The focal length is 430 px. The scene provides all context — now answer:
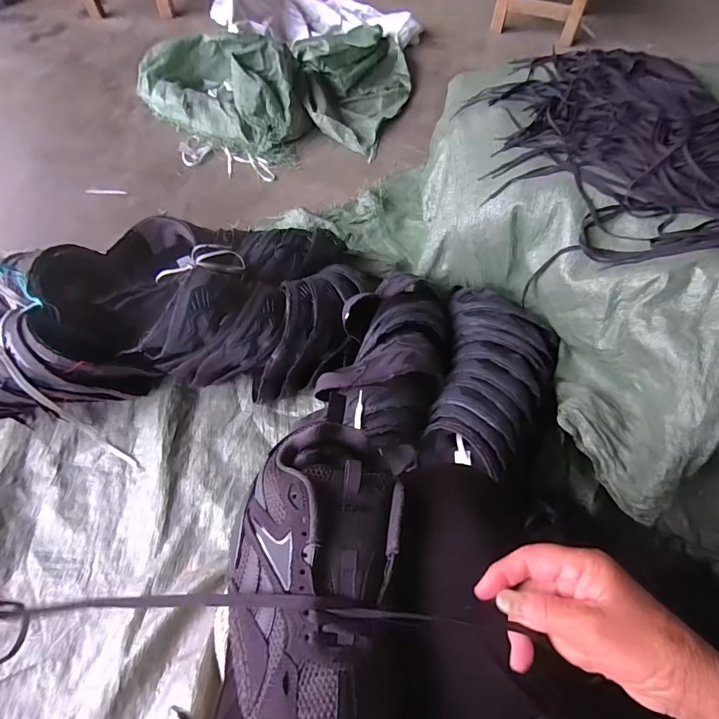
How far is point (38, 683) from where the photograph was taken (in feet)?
2.07

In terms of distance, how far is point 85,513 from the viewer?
74.6 cm

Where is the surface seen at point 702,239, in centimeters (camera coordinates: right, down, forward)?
(46.2, -16.2, 58.5)

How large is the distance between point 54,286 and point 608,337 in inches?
37.16

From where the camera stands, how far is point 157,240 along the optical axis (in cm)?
87.3

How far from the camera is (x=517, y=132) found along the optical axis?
0.76 metres

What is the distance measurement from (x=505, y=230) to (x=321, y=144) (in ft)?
2.32

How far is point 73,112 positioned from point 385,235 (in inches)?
41.33

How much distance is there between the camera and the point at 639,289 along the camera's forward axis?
0.61 metres

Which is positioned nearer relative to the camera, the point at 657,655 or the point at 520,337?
the point at 657,655

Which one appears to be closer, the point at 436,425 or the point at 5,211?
the point at 436,425

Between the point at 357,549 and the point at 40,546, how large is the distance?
0.69m

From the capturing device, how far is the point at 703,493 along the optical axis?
0.73 m

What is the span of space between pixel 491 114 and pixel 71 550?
1.04 meters

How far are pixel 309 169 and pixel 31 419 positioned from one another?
876 millimetres

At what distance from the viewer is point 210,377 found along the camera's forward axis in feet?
2.63

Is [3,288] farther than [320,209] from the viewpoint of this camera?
No

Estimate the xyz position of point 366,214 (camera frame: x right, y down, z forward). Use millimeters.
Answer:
(18, -357, 1072)

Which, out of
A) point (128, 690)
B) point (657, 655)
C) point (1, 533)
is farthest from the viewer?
point (1, 533)

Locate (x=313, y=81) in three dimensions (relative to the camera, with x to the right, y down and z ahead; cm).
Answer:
(-13.4, -80.6, 125.8)

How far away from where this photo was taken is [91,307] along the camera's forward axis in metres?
0.83

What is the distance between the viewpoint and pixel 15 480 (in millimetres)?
760

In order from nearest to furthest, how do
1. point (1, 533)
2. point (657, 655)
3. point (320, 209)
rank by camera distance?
point (657, 655), point (1, 533), point (320, 209)
